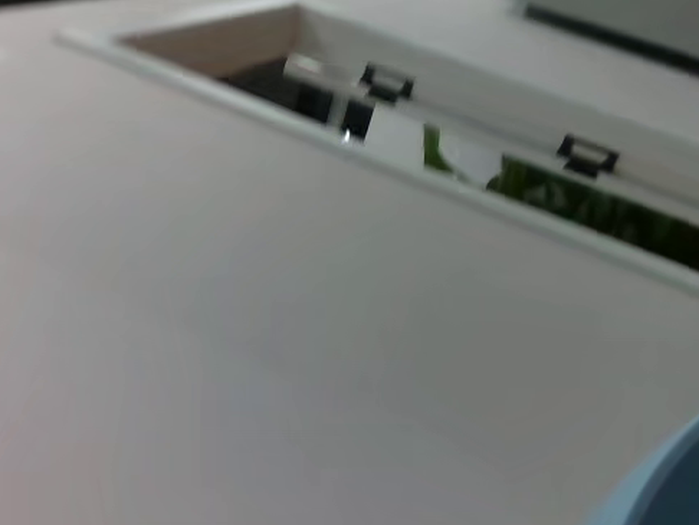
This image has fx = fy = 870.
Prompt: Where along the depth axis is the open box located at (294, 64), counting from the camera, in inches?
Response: 84.2 inches.

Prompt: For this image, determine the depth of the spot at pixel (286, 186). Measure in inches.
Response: 44.3 inches.

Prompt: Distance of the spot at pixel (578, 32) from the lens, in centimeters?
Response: 289.5 centimeters.

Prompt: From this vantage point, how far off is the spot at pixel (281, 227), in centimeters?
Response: 101.5 centimeters.

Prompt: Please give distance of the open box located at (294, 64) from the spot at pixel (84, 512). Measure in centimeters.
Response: 170.0 centimeters.

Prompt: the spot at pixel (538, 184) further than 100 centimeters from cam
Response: Yes.

